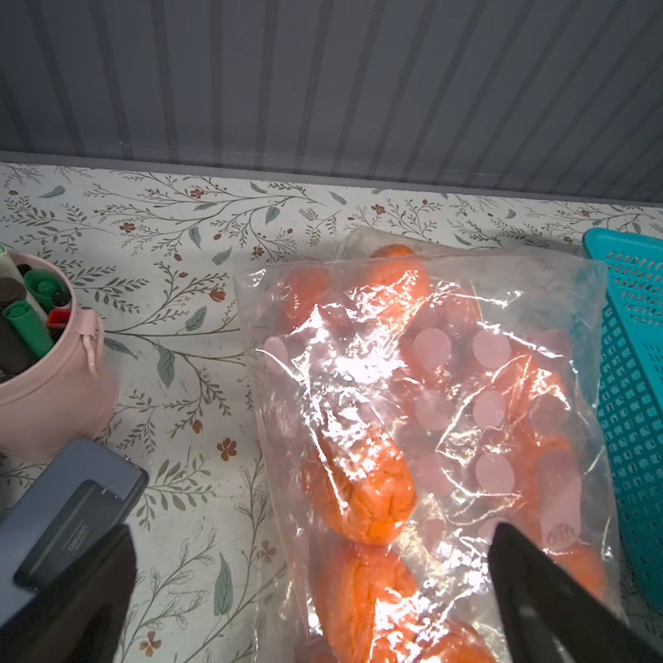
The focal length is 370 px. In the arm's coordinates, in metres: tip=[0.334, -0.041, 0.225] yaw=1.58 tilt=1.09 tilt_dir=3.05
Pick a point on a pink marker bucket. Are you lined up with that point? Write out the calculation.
Pink marker bucket: pixel (21, 403)
Where the gripper would land, going straight down: (255, 586)
Offset right in the image ≈ -0.144 m
Offset up in the image ≈ 0.076 m
Image right, in the arm's axes = (cos(yaw), sin(yaw)) = (cos(1.58), sin(1.58)) = (-0.009, 1.000)
Image up, in the arm's axes = (-sin(yaw), cos(yaw)) = (-1.000, -0.009)
Move = offset right × image right + offset up × image up = -0.144 × (-0.009, 1.000) + 0.076 × (-1.000, -0.009) = (-0.075, -0.145) m
New position = tip + move = (0.334, -0.041) + (-0.075, -0.145) = (0.259, -0.186) m
Distance to move = √((-0.075)² + (-0.145)²) = 0.163 m
Lined up (within 0.02 m)? 0.163 ≥ 0.02, so no
